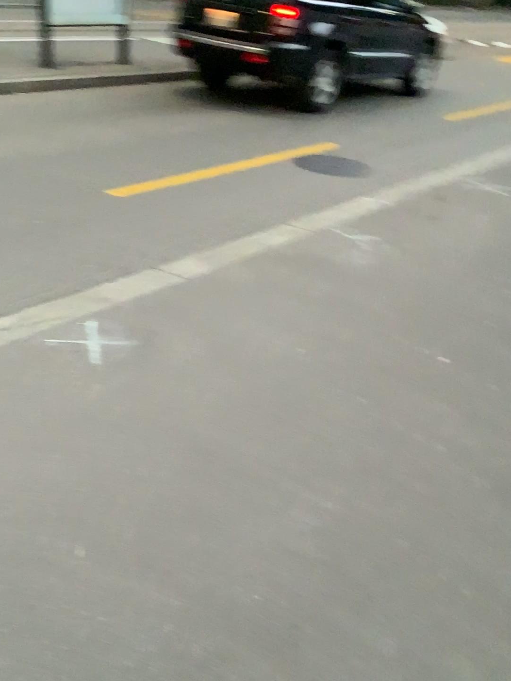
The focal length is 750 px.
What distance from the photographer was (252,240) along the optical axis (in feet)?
15.7

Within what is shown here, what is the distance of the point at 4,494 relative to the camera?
2.14 meters

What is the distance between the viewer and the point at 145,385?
2.81 meters

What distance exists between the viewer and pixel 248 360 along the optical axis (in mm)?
3076

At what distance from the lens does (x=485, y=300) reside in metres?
3.98

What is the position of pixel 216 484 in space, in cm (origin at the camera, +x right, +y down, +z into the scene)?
(-12, 44, 228)

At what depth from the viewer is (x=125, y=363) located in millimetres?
2958

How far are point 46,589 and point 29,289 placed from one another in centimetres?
223

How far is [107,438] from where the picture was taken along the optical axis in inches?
96.7

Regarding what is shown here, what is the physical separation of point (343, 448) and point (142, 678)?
3.70 feet

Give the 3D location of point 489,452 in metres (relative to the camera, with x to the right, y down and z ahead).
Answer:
(0.81, 0.39, 2.60)

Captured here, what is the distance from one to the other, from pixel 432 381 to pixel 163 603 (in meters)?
1.61

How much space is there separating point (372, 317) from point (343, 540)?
1662 millimetres

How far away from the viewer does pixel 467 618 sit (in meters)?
1.84

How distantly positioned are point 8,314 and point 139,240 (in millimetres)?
1396

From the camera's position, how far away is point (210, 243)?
469cm

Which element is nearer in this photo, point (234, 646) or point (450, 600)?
point (234, 646)

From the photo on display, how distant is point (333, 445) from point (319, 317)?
3.63ft

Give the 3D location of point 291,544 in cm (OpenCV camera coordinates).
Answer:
(10, 56, 205)
